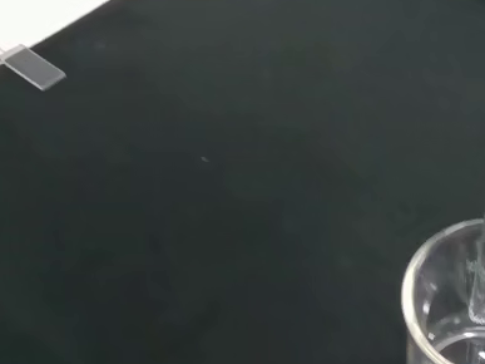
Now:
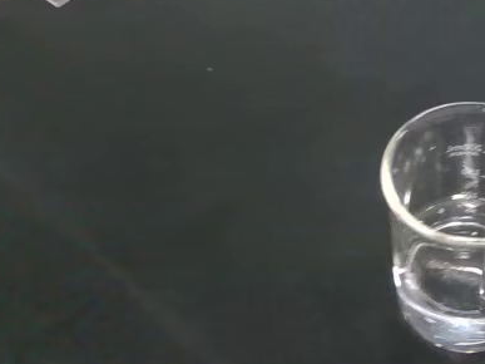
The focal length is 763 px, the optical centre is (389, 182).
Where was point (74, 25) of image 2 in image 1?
[59, 109]
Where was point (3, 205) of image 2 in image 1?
out of view
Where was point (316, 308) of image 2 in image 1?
out of view
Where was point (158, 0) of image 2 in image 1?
[148, 83]
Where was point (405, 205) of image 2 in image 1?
[421, 326]
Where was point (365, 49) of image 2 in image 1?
[365, 137]
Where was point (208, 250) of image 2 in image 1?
[201, 362]
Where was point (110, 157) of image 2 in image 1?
[96, 256]
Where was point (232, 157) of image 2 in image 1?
[227, 255]
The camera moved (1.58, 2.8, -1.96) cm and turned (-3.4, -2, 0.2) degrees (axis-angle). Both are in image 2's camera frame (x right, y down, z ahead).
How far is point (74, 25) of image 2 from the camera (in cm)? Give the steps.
Match in image 1: (59, 109)
Lens distortion: small
Without the rotation = (59, 109) rotated by (3.4, 2, -0.2) degrees = (88, 65)
Parallax in y = 65 - 25 = 40 px
Pixels from centre = 65 - 182 = -117 px
Depth = (focal length · move down - pixels from centre · move ahead) / parallax = (763 · 2.8 - (-117) · (-1.96)) / 40 = (2136.4 - 229.32) / 40 = 1907.08 / 40 = 47.7 cm
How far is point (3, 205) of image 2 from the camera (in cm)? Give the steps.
Match in image 1: out of view, so can't triangulate
Depth by eye ≈ 39.9 cm
